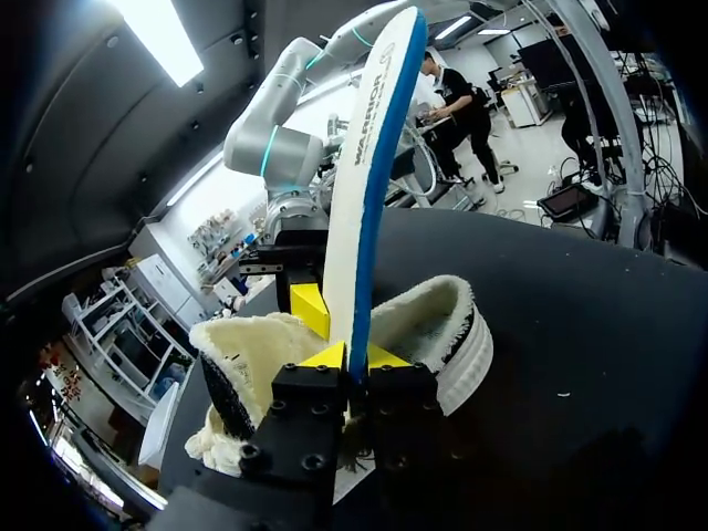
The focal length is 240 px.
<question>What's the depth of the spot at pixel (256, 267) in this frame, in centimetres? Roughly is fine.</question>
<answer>21cm</answer>
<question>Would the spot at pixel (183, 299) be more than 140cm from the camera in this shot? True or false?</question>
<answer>True</answer>
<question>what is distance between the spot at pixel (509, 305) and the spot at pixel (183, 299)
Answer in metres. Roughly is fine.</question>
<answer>4.71m</answer>
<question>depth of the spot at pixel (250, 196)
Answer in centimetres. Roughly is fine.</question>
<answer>406cm</answer>
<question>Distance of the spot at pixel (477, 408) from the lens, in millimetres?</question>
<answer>104mm</answer>
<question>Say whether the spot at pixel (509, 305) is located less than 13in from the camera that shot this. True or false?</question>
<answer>True</answer>
